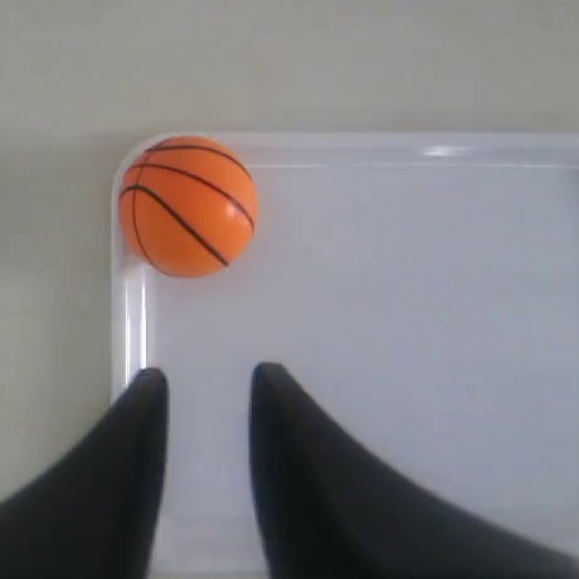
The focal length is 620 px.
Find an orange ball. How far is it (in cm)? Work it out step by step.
Pixel: (188, 207)
Edges: (118, 207), (258, 207)
Span in the image = 258 - 118 = 140 px
Actual span: about 5.8 cm
Distance from the camera = focal length * actual span / span in the image = 620 * 5.8 / 140 = 25.7 cm
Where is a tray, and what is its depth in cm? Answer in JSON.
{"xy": [438, 315], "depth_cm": 30.2}
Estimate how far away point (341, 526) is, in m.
0.07
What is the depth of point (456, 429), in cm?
29.7
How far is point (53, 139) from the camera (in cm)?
30.0
